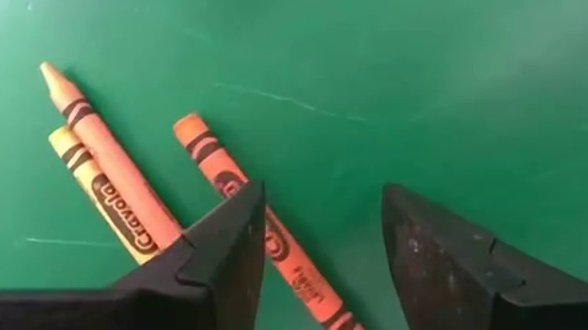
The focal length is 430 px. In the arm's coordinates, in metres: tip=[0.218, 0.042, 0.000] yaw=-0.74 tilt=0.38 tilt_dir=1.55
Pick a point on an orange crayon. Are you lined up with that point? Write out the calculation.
Orange crayon: pixel (302, 275)
Where the gripper would land: (331, 192)
Error right in the picture ≈ -0.007 m
Error up in the picture ≈ -0.022 m
Picture right, in the arm's axes = (cos(yaw), sin(yaw)) = (cos(-0.74), sin(-0.74)) = (0.738, -0.674)
Picture up, in the arm's axes = (-sin(yaw), cos(yaw)) = (0.674, 0.738)
Move = error right × picture right + error up × picture up = -0.007 × (0.738, -0.674) + (-0.022) × (0.674, 0.738) = (-0.020, -0.012) m
New position = tip + move = (0.218, 0.042) + (-0.020, -0.012) = (0.198, 0.030) m
Length of the move = √((-0.020)² + (-0.012)²) = 0.023 m
Lined up (within 0.02 m)? 0.023 ≥ 0.02, so no
